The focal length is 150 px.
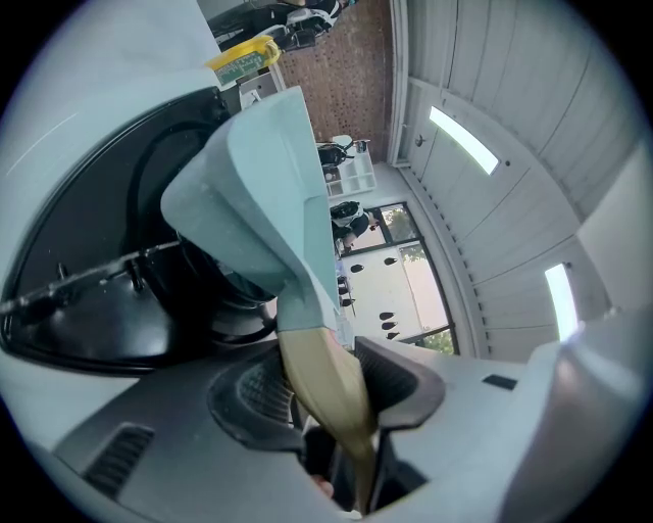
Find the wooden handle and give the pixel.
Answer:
(321, 383)

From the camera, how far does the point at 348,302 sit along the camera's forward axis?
107.53 inches

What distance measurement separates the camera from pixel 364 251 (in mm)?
3013

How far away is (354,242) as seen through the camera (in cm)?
311.7

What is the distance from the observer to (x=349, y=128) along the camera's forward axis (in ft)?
8.43

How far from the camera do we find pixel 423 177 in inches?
106.70

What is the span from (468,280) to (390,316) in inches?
59.60

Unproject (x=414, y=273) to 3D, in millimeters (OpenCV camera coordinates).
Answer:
(1711, 198, 2733)

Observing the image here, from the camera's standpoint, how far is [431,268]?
8.810ft

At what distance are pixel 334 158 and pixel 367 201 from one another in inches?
53.76

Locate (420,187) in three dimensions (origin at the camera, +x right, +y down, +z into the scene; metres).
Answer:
(2.091, -1.666, 2.893)

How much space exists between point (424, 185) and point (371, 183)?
1168mm

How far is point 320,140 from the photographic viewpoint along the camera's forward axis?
2.75 metres

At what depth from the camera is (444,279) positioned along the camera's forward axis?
7.920 feet

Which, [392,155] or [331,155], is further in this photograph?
[392,155]

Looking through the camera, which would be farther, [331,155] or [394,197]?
[394,197]

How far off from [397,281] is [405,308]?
0.53 metres

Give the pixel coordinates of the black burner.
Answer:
(103, 297)
